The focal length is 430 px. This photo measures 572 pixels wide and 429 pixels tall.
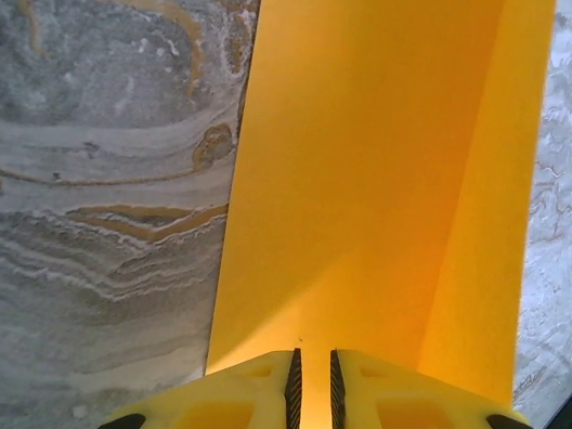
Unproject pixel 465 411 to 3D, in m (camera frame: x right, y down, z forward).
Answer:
(0.027, 0.030, 0.063)

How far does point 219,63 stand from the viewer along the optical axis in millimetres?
80

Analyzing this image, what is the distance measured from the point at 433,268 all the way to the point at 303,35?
8.8 centimetres

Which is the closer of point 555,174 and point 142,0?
point 142,0

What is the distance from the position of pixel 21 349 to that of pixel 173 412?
0.096 feet

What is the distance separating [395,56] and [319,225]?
0.047 meters

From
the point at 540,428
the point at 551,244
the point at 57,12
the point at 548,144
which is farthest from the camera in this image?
the point at 540,428

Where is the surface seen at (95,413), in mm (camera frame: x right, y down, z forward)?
(-37, 39, 85)

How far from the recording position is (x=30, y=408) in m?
0.077

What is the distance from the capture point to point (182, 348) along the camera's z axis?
0.306 feet

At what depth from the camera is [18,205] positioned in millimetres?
67

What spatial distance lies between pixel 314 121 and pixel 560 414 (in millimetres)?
395

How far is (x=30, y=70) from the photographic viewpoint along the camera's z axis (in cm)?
6.3

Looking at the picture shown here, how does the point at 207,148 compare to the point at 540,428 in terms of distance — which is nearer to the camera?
the point at 207,148

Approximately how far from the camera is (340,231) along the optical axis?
0.111m

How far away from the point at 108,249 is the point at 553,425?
408mm

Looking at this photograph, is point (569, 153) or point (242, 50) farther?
point (569, 153)

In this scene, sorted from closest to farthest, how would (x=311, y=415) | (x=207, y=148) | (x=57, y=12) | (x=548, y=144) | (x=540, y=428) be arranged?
(x=57, y=12), (x=207, y=148), (x=311, y=415), (x=548, y=144), (x=540, y=428)

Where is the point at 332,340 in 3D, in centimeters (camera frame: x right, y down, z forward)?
(1.3, 3.6, 12.1)

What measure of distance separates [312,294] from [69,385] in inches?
2.26

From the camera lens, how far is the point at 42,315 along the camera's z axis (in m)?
0.074

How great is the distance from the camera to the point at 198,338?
95 millimetres

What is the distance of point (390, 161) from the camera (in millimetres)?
115
